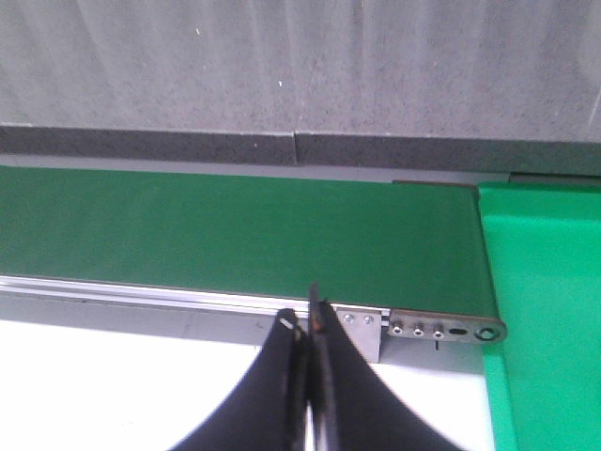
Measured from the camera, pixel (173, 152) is 518 mm away.
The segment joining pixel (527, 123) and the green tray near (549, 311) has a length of 184 mm.
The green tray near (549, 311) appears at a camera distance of 410 mm.
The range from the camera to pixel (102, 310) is 443 mm.
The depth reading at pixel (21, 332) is 431 mm.
